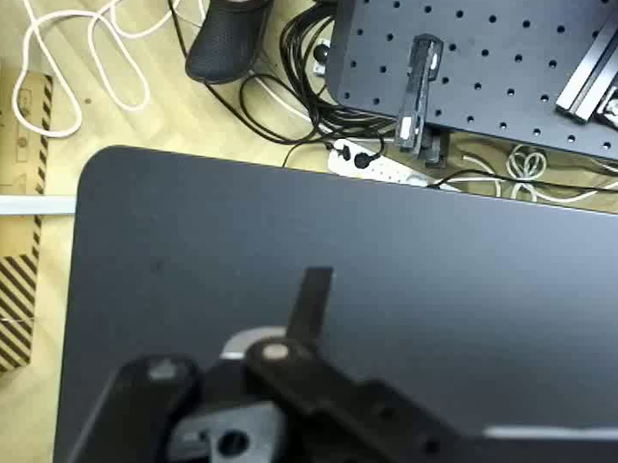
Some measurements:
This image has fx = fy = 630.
Is point (284, 207) nearer to the camera than point (469, 164), or the other way round? Answer in a sentence.
Answer: Point (284, 207) is closest.
Which is closer to where the photo was taken from, point (334, 329) or point (110, 126)? Answer in a sentence.
Answer: It looks like point (334, 329) is nearer.
I want the depth gap: how far behind point (536, 373) is point (163, 172)? Tell me briefly.
Answer: About 0.137 m.
Please report the distance between the lens and point (152, 116). Answer in a sentence.
Answer: That's 1.632 m.
